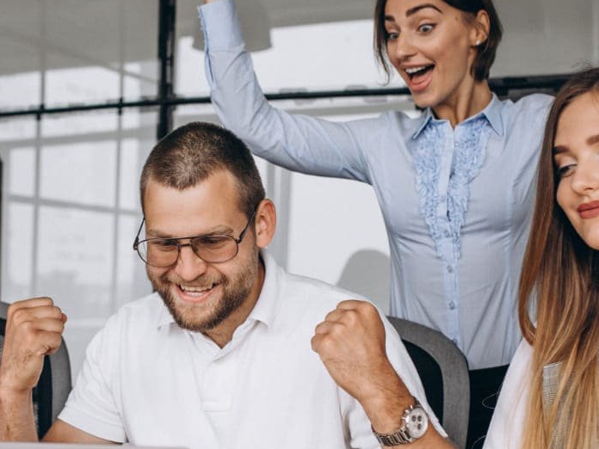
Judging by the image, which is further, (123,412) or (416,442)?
(123,412)

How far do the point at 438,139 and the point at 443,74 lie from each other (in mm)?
163

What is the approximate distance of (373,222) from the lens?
4.16m

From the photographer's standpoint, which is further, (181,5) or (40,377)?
(181,5)

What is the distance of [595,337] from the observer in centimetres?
156

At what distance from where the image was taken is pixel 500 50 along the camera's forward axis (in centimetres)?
407

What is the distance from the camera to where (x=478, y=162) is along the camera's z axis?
254cm

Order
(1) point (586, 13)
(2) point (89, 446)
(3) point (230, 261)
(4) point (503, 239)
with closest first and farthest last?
(2) point (89, 446) < (3) point (230, 261) < (4) point (503, 239) < (1) point (586, 13)

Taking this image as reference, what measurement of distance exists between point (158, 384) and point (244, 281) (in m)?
0.24

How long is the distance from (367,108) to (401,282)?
1678 millimetres

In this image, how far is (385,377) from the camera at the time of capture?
1523 millimetres

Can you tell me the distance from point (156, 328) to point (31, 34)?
328cm

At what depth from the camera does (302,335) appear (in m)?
1.81

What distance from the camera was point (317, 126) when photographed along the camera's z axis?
2.75 meters

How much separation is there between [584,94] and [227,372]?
0.73 meters

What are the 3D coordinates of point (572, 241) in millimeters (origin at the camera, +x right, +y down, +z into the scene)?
(415, 27, 1648)

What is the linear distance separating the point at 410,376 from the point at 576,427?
0.29m

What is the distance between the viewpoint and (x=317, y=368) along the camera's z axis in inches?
69.8

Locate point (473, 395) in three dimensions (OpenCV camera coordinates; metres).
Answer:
(0.31, 0.31, 1.90)

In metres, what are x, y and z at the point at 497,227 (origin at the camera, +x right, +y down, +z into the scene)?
(0.47, 0.01, 2.54)

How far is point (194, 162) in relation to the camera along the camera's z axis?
1.76m

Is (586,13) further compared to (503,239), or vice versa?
(586,13)

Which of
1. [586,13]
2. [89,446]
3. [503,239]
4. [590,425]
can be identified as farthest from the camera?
[586,13]
